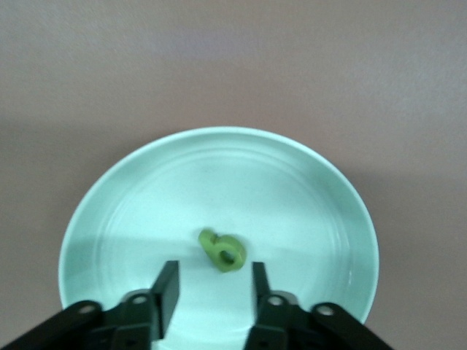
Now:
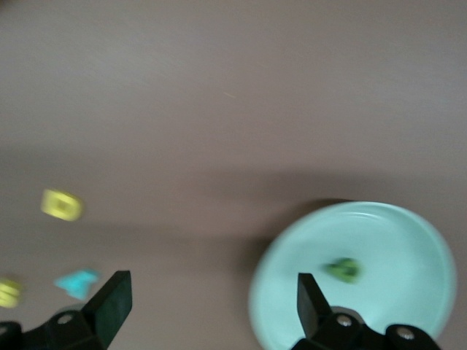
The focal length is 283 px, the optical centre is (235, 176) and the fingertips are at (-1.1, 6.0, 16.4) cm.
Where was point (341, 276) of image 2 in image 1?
[219, 264]
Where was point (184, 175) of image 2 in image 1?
out of view
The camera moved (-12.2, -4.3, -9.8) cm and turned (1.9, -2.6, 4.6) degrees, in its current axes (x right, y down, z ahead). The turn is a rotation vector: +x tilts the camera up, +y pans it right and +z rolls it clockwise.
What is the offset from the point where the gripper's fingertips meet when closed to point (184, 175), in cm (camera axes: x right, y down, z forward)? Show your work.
Match in image 1: out of view, so can't triangulate
Depth by eye ≈ 27.2 cm
Right of the camera = (x - centre x) × depth / focal length = (184 - 235) × 27.2 / 283 = -4.9 cm
Down from the camera = (y - centre y) × depth / focal length = (175 - 176) × 27.2 / 283 = -0.1 cm
Offset = (right, down, depth) - fingertips = (-4.9, -0.1, 27.2) - (-1.1, 6.0, 16.4) = (-3.8, -6.1, 10.8) cm
If I closed now, would that point be between the fingertips? no
